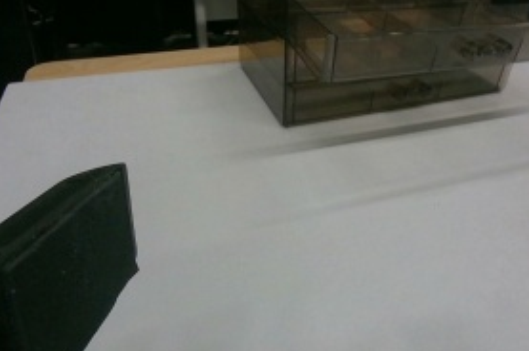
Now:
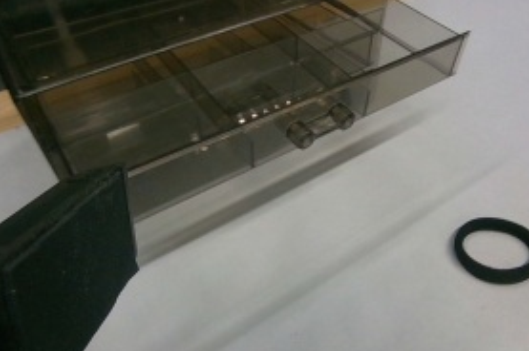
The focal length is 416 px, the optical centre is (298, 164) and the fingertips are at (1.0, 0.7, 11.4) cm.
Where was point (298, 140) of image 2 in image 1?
[469, 53]
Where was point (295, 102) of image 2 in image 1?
[471, 26]
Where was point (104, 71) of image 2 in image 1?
out of view
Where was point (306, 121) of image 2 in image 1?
[476, 43]
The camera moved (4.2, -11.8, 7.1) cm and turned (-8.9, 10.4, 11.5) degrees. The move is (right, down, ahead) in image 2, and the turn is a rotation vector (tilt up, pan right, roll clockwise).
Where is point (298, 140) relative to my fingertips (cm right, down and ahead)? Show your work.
Match in image 1: (469, 53)
Lens distortion: small
Corrected for the turn = (469, 53) rotated by (8.9, -10.4, -11.5) degrees = (362, -37)
Parallax in y = -37 - 140 = -177 px
Pixels from centre = -37 - 164 = -201 px
Depth = (focal length · move down - pixels from centre · move ahead) / parallax = (416 · (-11.8) - (-201) · 7.1) / (-177) = (-4908.8 - (-1427.1)) / (-177) = -3481.7 / (-177) = 19.7 cm
Right of the camera = (x - centre x) · depth / focal length = (298 - 298) · 19.7 / 416 = 0.0 cm
Down from the camera = (y - centre y) · depth / focal length = (140 - 164) · 19.7 / 416 = -1.1 cm
From the fingertips = (right, down, depth) - fingertips = (0.0, -1.1, 19.7) - (1.0, 0.7, 11.4) = (-1.0, -1.8, 8.3) cm
If I closed now, would that point be between the fingertips? no
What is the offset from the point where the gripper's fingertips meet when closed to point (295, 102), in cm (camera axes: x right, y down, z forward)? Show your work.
Match in image 1: (471, 26)
Lens distortion: small
Corrected for the turn = (471, 26) rotated by (8.9, -10.4, -11.5) degrees = (360, -66)
Parallax in y = -66 - 102 = -168 px
Pixels from centre = -66 - 164 = -230 px
Depth = (focal length · move down - pixels from centre · move ahead) / parallax = (416 · (-11.8) - (-230) · 7.1) / (-168) = (-4908.8 - (-1633)) / (-168) = -3275.8 / (-168) = 19.5 cm
Right of the camera = (x - centre x) · depth / focal length = (295 - 298) · 19.5 / 416 = -0.1 cm
Down from the camera = (y - centre y) · depth / focal length = (102 - 164) · 19.5 / 416 = -2.9 cm
From the fingertips = (right, down, depth) - fingertips = (-0.1, -2.9, 19.5) - (1.0, 0.7, 11.4) = (-1.1, -3.6, 8.1) cm
If I closed now, would that point be between the fingertips? no
